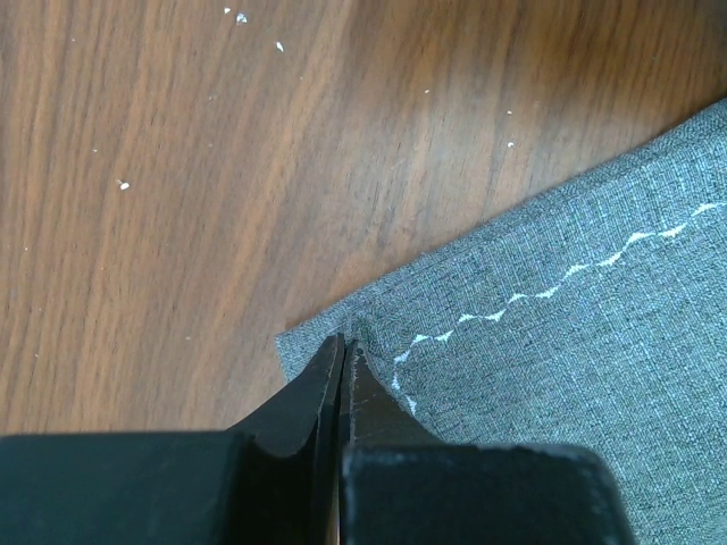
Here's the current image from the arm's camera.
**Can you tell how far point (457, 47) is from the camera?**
approximately 16.6 centimeters

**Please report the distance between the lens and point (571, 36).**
approximately 16.1 centimeters

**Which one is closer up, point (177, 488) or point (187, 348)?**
point (177, 488)

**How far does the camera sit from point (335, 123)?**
approximately 17.2 centimeters

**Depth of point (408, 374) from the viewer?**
approximately 16.7 centimeters

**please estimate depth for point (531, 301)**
approximately 15.9 centimeters

